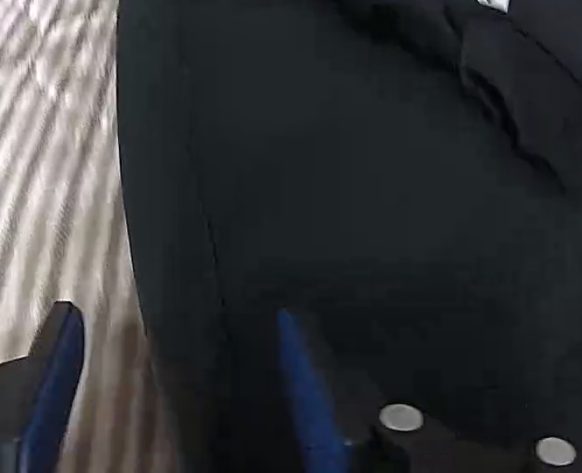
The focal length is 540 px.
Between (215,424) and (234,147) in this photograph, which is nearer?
(215,424)

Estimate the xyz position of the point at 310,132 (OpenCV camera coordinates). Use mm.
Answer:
(8, -38, 201)

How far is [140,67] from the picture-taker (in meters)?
0.189

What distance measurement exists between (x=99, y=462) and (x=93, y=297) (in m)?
0.049

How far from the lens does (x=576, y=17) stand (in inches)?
14.22

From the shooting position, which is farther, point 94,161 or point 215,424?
point 94,161

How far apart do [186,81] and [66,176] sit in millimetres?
61

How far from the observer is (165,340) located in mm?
139

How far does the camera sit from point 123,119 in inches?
6.87

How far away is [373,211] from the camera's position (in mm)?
189

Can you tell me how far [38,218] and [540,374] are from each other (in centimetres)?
17.9

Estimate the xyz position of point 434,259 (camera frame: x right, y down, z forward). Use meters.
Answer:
(0.051, 0.009, 0.186)

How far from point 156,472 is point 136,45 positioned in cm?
15.4

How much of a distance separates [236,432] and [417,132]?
14.1 centimetres

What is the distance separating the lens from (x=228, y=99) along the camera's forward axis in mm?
199

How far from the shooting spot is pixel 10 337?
0.440ft

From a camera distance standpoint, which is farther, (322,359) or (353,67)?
(353,67)

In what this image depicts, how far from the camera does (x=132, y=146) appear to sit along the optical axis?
169 mm

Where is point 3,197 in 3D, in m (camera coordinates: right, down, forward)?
(-0.091, -0.011, 0.156)

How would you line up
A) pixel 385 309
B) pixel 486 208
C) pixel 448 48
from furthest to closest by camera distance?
pixel 448 48
pixel 486 208
pixel 385 309

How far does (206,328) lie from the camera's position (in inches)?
5.85

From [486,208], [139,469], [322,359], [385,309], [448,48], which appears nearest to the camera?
[322,359]

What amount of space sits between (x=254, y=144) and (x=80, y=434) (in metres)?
0.114
